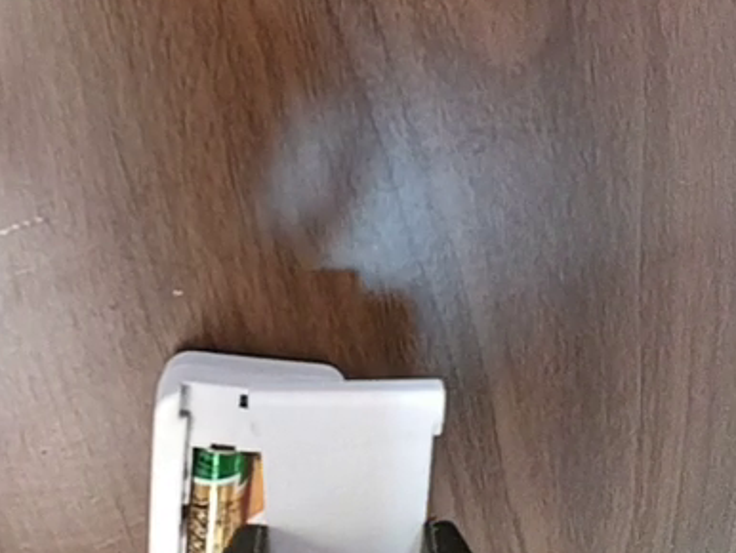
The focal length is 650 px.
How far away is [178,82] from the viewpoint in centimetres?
10.7

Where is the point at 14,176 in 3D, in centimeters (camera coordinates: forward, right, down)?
(10.6, -6.5, -1.7)

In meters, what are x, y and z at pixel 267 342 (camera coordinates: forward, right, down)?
(0.124, -0.019, 0.013)

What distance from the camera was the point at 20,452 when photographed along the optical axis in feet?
0.395

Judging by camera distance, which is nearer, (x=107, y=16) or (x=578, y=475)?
(x=107, y=16)

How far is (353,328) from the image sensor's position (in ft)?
0.413

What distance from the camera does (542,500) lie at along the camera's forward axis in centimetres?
14.7

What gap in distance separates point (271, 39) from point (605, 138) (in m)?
0.070

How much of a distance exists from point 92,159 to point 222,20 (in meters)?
0.034

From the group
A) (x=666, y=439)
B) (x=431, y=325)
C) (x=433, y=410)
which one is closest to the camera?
(x=433, y=410)

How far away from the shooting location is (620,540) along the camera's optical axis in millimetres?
157

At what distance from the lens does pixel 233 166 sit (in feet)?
0.372

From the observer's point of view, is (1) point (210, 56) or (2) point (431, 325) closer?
(1) point (210, 56)

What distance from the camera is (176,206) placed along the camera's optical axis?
11.3cm

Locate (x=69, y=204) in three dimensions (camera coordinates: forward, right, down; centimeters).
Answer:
(10.9, -5.5, -1.2)

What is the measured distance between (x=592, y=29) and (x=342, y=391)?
3.43 inches

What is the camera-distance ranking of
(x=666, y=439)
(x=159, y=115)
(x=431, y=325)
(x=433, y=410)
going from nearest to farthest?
(x=433, y=410) < (x=159, y=115) < (x=431, y=325) < (x=666, y=439)

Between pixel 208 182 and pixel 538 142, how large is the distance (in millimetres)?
64

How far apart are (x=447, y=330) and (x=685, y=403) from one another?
70 mm

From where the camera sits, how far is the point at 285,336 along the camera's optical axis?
0.124m

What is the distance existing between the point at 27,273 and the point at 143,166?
0.031 meters

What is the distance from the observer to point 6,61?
0.100 m
